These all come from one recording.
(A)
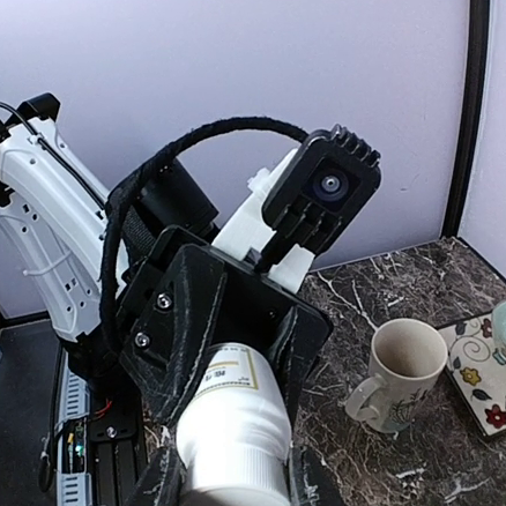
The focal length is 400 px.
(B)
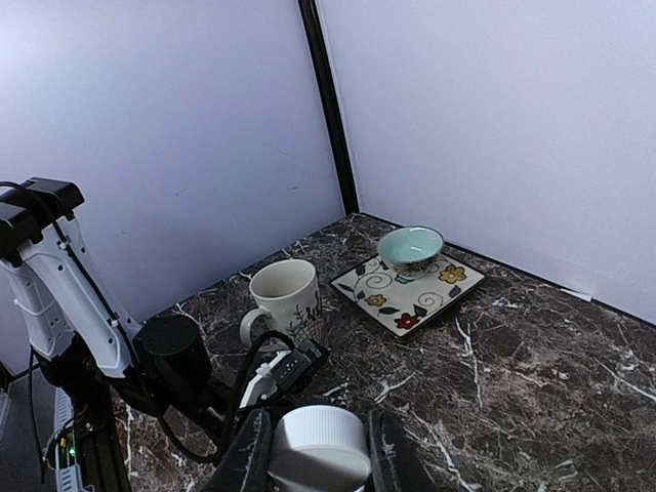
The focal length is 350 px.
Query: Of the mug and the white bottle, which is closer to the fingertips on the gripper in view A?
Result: The white bottle
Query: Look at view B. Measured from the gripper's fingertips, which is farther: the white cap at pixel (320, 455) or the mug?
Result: The mug
